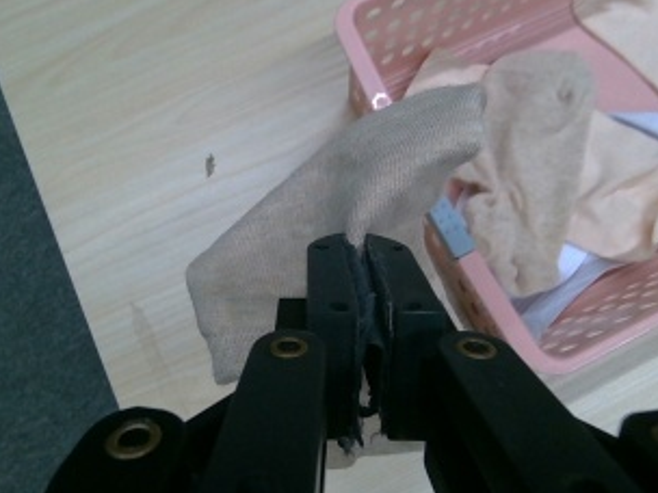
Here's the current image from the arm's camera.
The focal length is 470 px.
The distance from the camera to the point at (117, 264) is 300 mm.
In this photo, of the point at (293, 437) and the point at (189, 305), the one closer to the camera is the point at (293, 437).
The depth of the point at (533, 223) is 286 mm.
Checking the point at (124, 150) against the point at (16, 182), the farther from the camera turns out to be the point at (16, 182).
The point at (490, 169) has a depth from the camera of 294 mm.
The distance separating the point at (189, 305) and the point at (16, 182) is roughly 897 mm.
